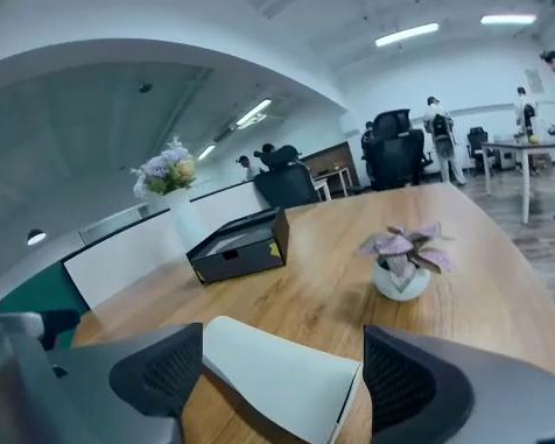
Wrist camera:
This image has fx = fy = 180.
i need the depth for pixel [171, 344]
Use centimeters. It's roughly 5.4 centimeters from the lens.
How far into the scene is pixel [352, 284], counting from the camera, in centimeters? Approximately 22.0 centimeters.
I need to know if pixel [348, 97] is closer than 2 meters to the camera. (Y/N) N
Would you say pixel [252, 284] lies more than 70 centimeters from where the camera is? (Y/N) N
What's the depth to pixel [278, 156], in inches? Around 50.4 inches.
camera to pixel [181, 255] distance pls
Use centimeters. Looks like 71.2 centimeters.
